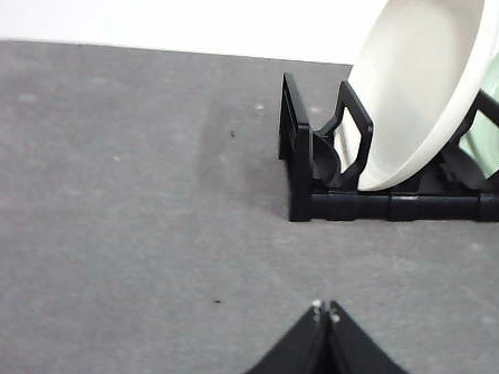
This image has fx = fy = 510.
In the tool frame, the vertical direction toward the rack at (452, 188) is down.
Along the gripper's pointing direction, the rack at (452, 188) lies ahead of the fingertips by 0.301 m.
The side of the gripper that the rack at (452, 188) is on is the right.
